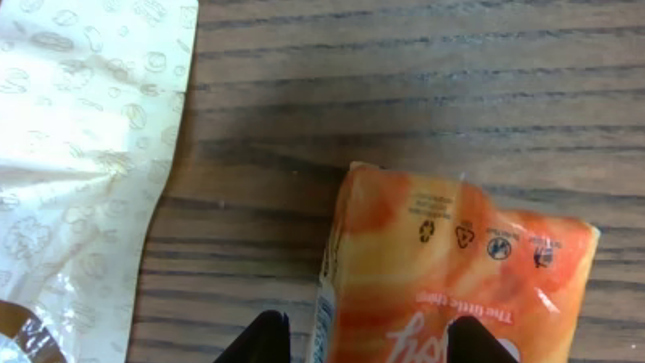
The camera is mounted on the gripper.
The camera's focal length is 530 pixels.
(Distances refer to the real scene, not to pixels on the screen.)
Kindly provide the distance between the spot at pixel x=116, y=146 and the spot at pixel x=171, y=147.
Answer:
Measured in 3D, the distance from the spot at pixel x=116, y=146 to the spot at pixel x=171, y=147 is 11 millimeters.
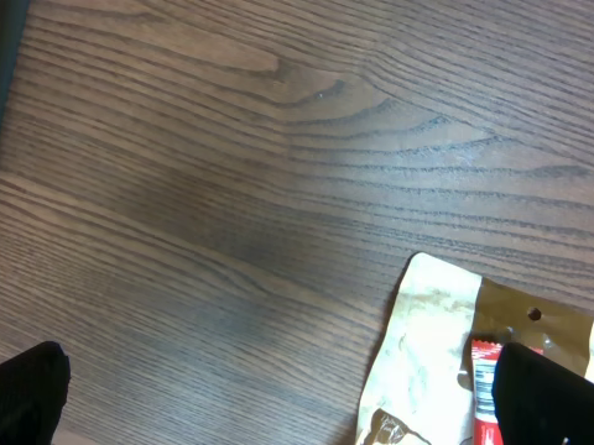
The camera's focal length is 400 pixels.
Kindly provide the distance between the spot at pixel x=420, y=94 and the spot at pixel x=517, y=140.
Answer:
Measured in 3D, the distance from the spot at pixel x=420, y=94 to the spot at pixel x=517, y=140 is 62 millimeters.
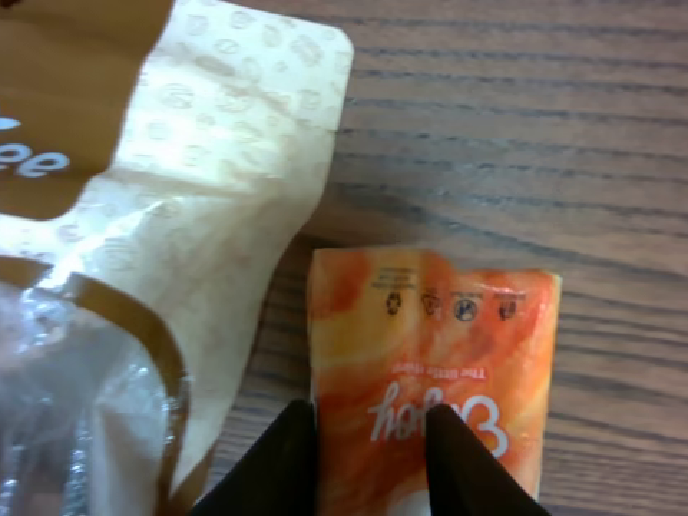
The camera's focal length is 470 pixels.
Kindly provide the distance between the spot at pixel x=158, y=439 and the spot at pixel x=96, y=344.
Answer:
Measured in 3D, the distance from the spot at pixel x=158, y=439 to the spot at pixel x=96, y=344 is 30 millimeters.
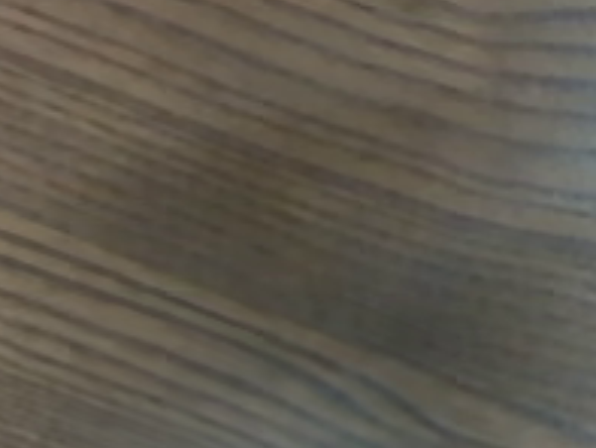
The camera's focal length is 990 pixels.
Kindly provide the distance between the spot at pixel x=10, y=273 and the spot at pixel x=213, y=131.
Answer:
Measured in 3D, the distance from the spot at pixel x=10, y=273 to the spot at pixel x=213, y=131 is 68 millimeters.
